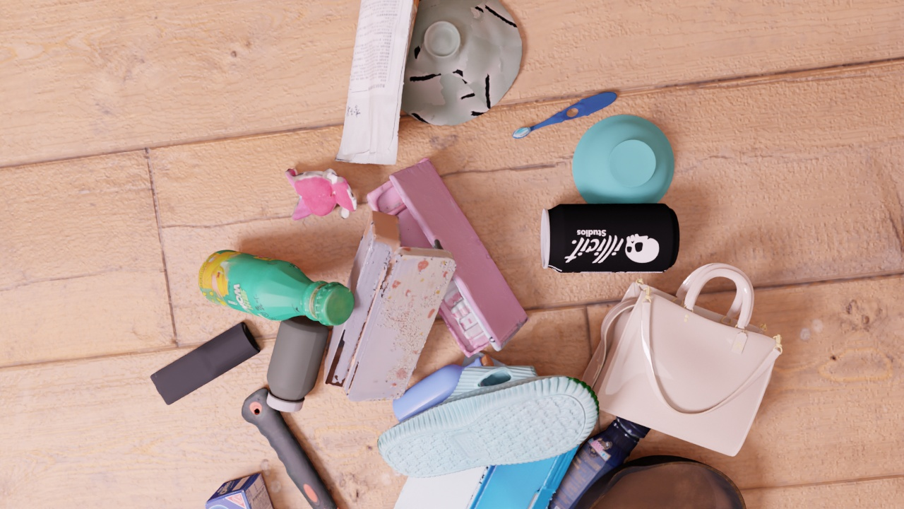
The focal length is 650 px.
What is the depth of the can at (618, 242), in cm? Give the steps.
Opposite edges: (540, 237), (680, 237)
True size ≈ 16.1 cm
Size in the image = 680 - 540 = 140 px
Depth = focal length · true size / size in the image = 650 · 16.1 / 140 = 74.8 cm
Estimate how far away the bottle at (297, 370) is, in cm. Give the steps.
Opposite edges: (306, 317), (281, 412)
True size ≈ 11.8 cm
Size in the image = √((306 - 281)² + (412 - 317)²) = 98 px
Depth = focal length · true size / size in the image = 650 · 11.8 / 98 = 78.3 cm
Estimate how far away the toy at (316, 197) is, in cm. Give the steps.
Opposite edges: (294, 208), (356, 207)
True size ≈ 7.4 cm
Size in the image = √((356 - 294)² + (208 - 207)²) = 62 px
Depth = focal length · true size / size in the image = 650 · 7.4 / 62 = 77.6 cm
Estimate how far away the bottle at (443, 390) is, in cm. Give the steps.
Opposite edges: (394, 414), (489, 354)
True size ≈ 13.4 cm
Size in the image = √((489 - 394)² + (414 - 354)²) = 112 px
Depth = focal length · true size / size in the image = 650 · 13.4 / 112 = 77.8 cm
